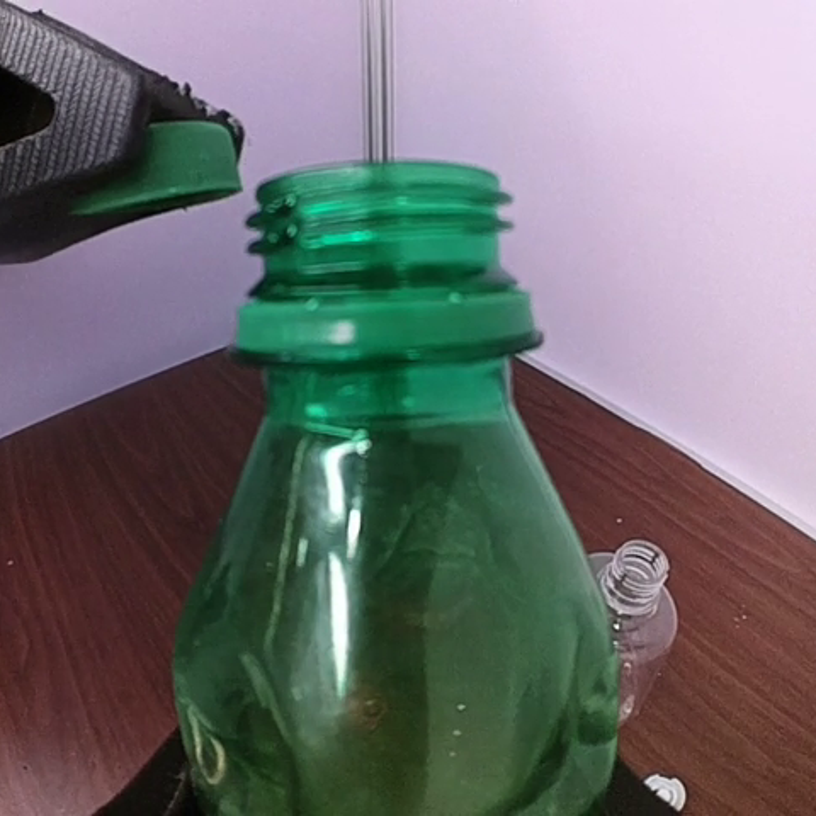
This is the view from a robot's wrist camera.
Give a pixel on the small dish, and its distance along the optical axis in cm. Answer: I don't see the small dish anywhere in the frame.
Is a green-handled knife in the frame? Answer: no
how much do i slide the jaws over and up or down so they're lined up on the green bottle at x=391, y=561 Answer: 0.0 cm right and 5.1 cm up, then it's aligned.
